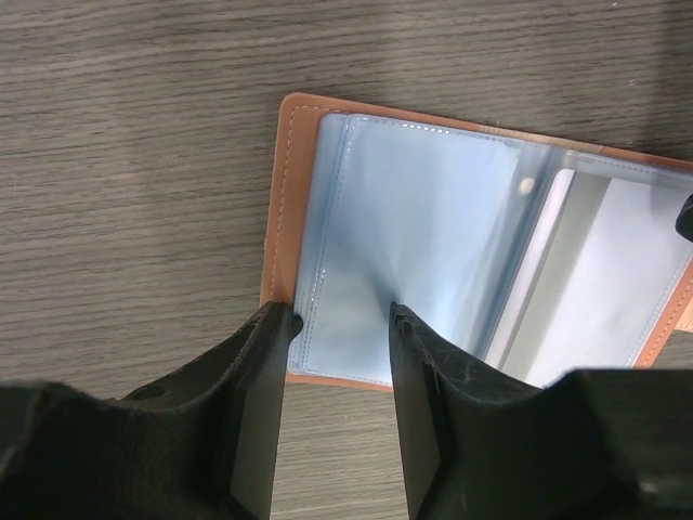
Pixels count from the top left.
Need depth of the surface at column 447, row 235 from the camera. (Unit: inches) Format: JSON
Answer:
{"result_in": 5.5}
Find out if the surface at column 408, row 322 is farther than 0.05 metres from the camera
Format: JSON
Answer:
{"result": true}
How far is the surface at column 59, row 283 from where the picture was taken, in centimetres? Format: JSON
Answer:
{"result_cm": 14.3}
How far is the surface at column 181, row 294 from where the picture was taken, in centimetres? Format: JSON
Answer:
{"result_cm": 14.8}
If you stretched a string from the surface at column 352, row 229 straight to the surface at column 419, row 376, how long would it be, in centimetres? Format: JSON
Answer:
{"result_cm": 6.1}
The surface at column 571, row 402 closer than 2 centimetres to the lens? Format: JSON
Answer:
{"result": false}
